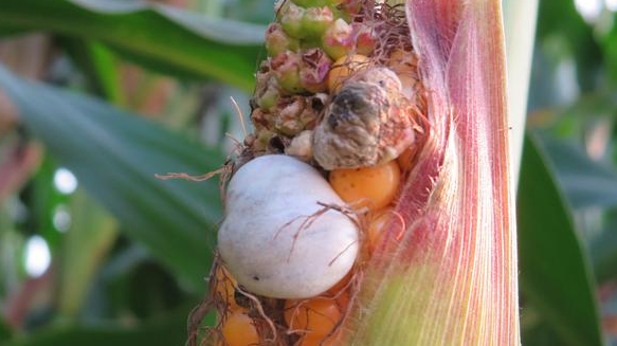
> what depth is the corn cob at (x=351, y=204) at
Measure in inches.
10.3
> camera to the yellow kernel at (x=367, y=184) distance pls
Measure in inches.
10.4
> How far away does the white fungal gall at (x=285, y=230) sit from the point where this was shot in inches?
9.7
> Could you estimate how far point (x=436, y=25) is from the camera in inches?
10.8
